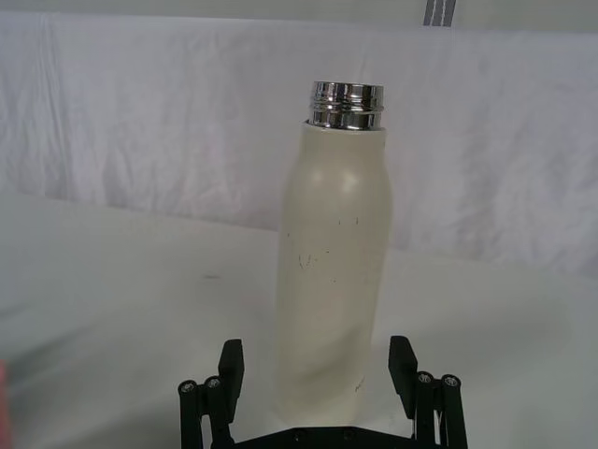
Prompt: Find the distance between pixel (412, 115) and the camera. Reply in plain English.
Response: As far as I can tell, pixel (412, 115) is 21.4 inches from the camera.

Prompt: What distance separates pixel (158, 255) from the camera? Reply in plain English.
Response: Pixel (158, 255) lies at roughly 19.5 inches from the camera.

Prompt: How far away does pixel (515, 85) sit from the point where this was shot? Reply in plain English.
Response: Pixel (515, 85) has a depth from the camera of 20.0 inches.

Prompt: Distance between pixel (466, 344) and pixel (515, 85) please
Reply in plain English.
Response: The straight-line distance between pixel (466, 344) and pixel (515, 85) is 14.6 inches.

